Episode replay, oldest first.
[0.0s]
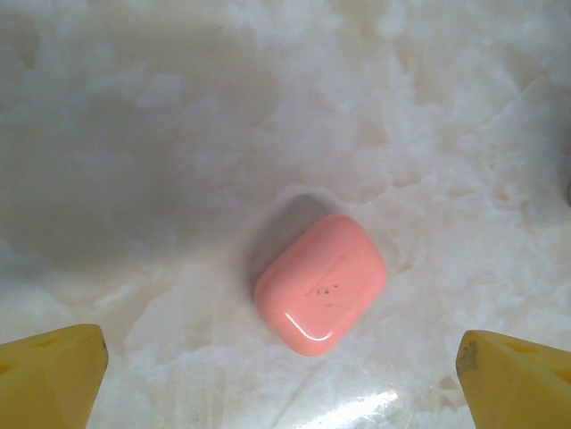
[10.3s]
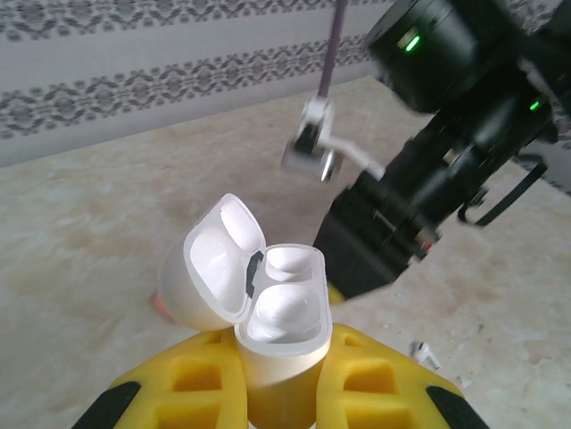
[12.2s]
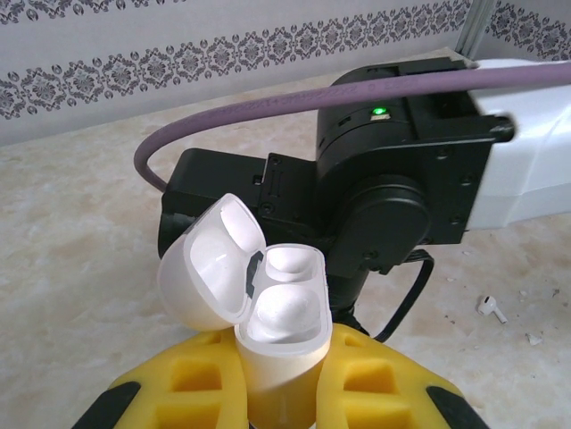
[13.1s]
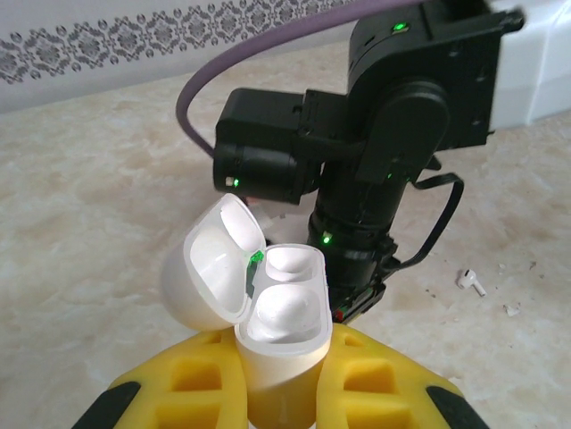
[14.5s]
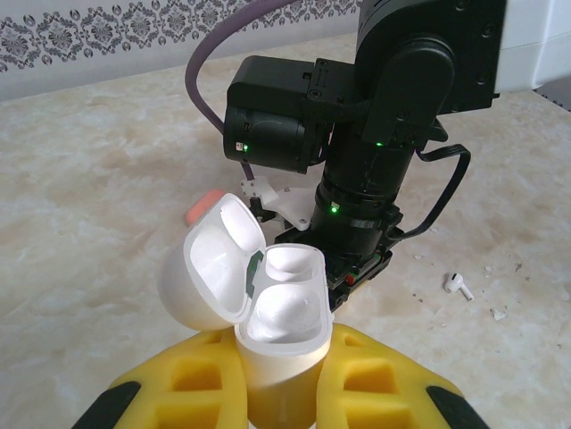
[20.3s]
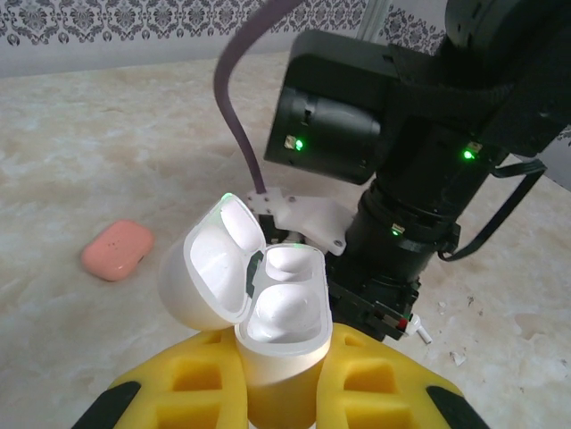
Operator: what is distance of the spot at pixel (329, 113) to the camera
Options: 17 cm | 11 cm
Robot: 17 cm
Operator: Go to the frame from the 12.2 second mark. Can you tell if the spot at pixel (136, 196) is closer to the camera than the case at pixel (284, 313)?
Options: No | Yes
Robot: No
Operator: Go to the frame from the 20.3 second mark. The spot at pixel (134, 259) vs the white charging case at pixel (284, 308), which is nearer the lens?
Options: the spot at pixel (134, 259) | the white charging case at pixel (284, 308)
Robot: the white charging case at pixel (284, 308)
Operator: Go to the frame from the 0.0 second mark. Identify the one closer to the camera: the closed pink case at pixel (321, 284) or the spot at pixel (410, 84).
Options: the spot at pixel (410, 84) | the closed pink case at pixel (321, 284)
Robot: the closed pink case at pixel (321, 284)
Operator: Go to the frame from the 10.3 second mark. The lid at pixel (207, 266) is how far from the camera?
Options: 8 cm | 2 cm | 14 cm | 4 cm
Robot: 8 cm
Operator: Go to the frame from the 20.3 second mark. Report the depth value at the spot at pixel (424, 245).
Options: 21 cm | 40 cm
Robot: 21 cm
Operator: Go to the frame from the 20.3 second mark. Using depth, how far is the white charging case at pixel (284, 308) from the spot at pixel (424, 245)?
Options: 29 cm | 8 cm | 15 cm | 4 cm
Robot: 15 cm
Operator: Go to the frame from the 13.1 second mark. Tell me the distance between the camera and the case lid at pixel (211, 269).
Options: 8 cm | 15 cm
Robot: 8 cm
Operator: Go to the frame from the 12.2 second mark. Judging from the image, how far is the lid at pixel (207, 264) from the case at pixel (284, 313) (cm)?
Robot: 2 cm
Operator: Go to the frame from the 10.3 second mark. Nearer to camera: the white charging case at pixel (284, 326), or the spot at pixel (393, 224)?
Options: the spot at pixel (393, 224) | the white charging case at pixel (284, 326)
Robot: the white charging case at pixel (284, 326)
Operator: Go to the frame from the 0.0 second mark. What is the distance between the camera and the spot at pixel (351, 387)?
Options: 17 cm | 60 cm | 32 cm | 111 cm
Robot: 17 cm
